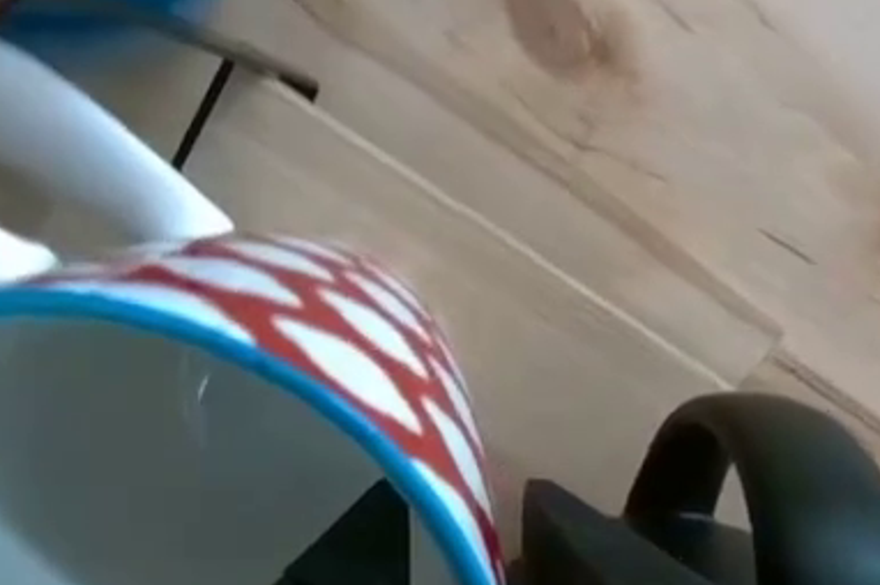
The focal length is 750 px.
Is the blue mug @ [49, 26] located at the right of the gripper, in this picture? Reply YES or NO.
NO

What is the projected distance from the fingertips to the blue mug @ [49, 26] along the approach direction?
12.3cm

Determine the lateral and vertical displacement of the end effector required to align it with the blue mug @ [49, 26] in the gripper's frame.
left: 10.4cm; up: 7.6cm

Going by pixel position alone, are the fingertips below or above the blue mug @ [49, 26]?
below

